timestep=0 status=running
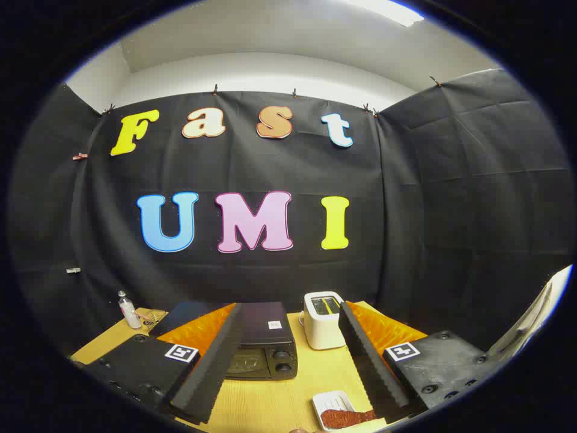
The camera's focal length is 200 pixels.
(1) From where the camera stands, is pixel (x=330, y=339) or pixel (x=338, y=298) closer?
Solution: pixel (x=330, y=339)
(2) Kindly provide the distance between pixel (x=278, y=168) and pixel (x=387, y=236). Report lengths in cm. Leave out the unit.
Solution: 74.8
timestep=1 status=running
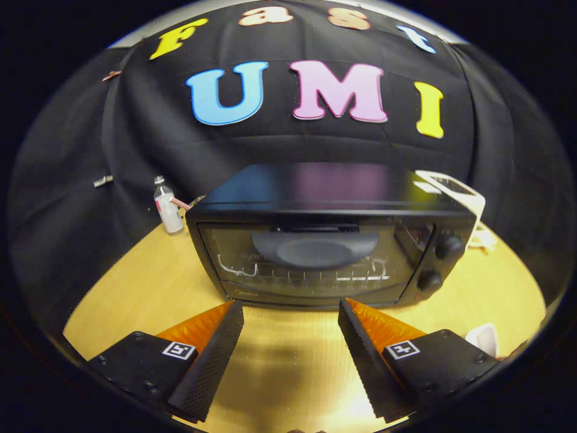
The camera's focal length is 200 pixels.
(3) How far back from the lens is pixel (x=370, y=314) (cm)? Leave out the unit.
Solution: 11.1
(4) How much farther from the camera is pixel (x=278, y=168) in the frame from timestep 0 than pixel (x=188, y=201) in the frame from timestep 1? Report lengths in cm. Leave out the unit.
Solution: 20.7
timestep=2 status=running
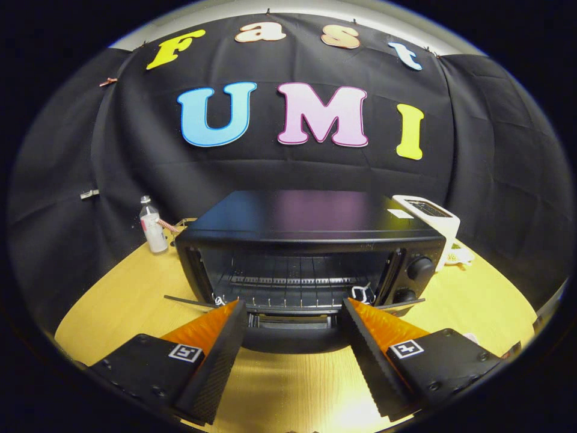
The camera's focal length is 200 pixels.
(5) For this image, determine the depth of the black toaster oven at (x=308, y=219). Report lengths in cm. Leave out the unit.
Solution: 23.6
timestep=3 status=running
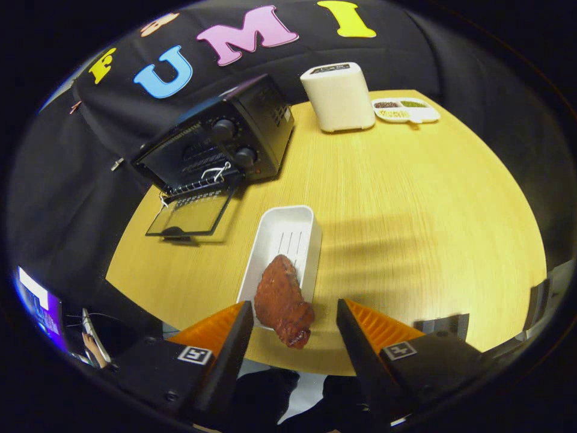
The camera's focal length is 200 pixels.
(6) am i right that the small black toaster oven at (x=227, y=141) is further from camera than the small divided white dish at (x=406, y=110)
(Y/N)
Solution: N
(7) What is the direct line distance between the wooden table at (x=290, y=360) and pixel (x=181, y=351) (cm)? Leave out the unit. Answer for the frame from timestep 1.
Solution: 18.2
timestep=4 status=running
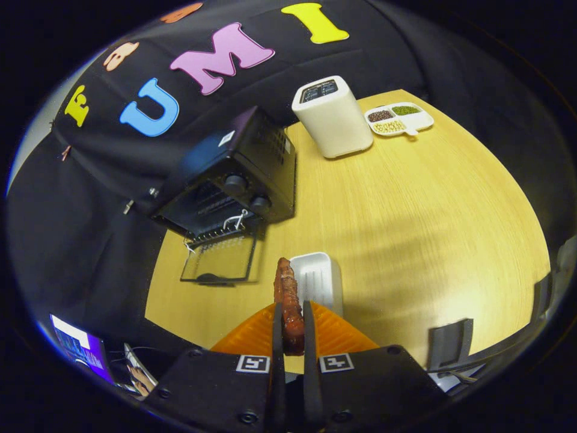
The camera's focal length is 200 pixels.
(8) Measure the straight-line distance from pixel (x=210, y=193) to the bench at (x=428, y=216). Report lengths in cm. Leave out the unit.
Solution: 51.3
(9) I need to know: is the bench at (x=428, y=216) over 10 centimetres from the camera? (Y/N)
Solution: Y
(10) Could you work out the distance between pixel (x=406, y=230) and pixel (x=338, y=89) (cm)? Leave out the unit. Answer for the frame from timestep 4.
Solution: 30.8
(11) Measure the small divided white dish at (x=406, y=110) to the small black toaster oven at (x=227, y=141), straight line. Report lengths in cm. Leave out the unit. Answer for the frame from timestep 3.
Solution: 40.5
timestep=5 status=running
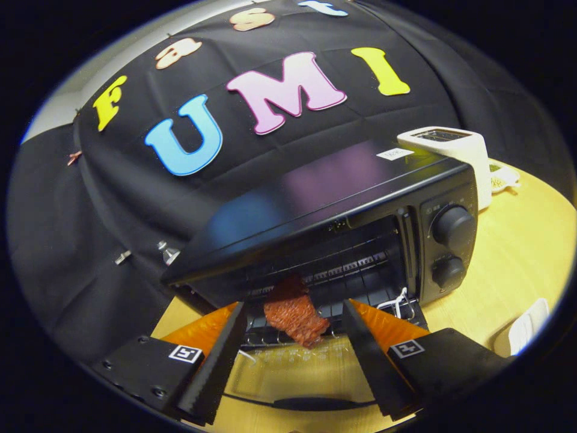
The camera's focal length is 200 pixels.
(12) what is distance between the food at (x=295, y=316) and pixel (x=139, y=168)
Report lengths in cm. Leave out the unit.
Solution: 87.9
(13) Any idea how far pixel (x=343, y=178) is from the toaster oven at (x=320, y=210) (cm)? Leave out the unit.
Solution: 6.2
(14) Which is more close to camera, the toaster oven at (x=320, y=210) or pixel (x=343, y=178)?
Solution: toaster oven at (x=320, y=210)
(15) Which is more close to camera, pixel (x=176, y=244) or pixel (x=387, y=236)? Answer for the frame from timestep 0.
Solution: pixel (x=176, y=244)
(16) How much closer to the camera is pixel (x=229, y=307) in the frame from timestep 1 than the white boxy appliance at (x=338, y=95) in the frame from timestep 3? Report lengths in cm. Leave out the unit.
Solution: 17.2
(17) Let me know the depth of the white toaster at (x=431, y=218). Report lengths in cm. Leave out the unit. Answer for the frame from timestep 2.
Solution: 32.8
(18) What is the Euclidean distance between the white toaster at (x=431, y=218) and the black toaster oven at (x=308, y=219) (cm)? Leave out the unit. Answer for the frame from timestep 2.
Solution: 28.5
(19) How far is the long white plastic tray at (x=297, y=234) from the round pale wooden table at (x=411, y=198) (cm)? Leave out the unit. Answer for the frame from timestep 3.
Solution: 17.8
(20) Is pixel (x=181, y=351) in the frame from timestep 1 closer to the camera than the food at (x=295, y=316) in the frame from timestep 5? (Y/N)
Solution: Y
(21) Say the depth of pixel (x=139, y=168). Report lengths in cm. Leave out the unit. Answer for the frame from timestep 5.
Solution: 64.5
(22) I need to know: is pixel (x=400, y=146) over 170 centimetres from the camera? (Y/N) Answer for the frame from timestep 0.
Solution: N
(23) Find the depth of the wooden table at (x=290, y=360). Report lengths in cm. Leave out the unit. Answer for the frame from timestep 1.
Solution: 17.7
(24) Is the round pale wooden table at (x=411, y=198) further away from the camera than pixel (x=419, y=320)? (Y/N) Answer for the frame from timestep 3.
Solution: Y
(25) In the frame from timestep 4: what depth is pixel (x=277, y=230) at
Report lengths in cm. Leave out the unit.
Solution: 40.2
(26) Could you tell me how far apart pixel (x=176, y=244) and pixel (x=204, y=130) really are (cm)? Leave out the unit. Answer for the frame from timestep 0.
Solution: 69.2
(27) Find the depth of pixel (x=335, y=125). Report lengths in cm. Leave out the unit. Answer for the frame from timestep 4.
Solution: 33.2
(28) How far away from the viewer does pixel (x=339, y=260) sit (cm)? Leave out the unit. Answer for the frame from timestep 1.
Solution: 17.5
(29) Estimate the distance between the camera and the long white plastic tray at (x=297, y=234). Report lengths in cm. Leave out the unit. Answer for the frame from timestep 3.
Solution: 26.4
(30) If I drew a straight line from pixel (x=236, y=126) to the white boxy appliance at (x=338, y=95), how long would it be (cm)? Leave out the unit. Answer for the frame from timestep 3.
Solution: 20.6
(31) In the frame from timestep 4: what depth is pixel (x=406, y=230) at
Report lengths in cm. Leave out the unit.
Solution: 26.2
